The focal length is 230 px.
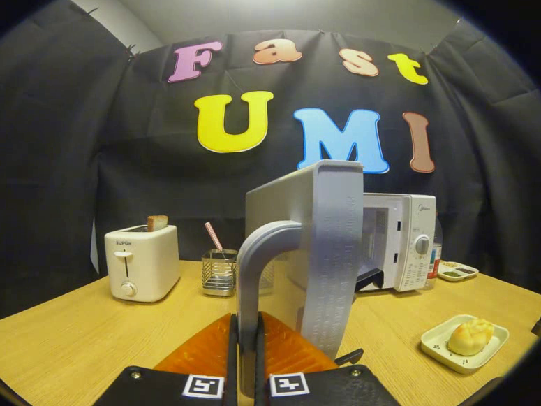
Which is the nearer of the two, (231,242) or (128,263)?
(128,263)

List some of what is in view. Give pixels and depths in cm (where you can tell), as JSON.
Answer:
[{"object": "table", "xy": [72, 328], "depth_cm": 22.4}, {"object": "microwave", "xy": [399, 240], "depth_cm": 43.4}, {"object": "food", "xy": [469, 336]}, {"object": "door handle", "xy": [248, 277], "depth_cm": 11.0}]

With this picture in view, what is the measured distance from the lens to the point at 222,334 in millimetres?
100

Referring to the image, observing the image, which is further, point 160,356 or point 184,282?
point 184,282

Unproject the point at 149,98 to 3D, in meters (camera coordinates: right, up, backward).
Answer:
(-0.516, 0.554, -0.822)

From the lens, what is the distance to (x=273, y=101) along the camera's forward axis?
2.657 ft

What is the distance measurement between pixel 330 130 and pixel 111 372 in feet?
3.07

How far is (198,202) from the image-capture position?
79.1 cm

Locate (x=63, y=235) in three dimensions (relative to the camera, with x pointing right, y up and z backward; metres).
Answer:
(-0.729, -0.108, -0.554)

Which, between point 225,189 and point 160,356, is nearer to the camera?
point 160,356

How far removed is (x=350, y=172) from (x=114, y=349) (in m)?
0.38

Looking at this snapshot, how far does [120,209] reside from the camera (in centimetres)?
77.5

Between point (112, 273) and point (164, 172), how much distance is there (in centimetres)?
52.8

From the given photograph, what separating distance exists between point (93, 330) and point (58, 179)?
0.64 metres

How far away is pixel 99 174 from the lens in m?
0.77

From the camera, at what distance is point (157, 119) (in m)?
0.81

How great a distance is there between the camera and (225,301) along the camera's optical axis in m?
0.41

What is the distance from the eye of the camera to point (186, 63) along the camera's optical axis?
854 mm
